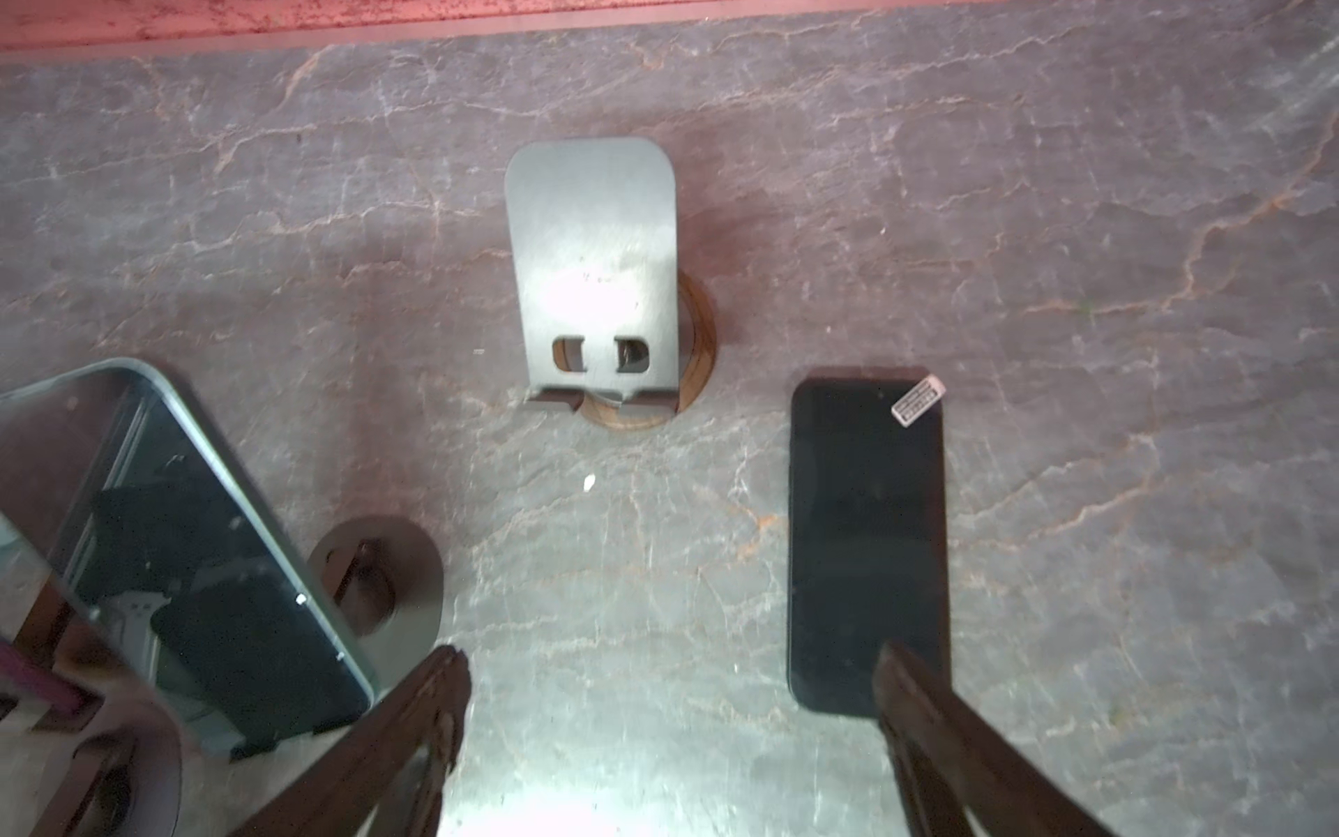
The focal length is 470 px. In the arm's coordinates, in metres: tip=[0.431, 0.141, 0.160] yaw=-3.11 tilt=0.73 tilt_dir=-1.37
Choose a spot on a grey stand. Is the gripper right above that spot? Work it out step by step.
Grey stand: pixel (590, 276)
Going straight down, the gripper lands at: (699, 591)
Error right in the image ≈ -0.037 m
Error up in the image ≈ 0.122 m
Image right, in the arm's axes = (cos(yaw), sin(yaw)) = (cos(-3.11), sin(-3.11)) = (-1.000, -0.032)
Image up, in the arm's axes = (-sin(yaw), cos(yaw)) = (0.032, -1.000)
Move = error right × image right + error up × image up = -0.037 × (-1.000, -0.032) + 0.122 × (0.032, -1.000) = (0.041, -0.121) m
Goal = tip + move = (0.431, 0.141) + (0.041, -0.121) = (0.472, 0.020) m
Length of the move = √(0.041² + (-0.121)²) = 0.128 m
Lined up (within 0.02 m)? 0.128 ≥ 0.02, so no
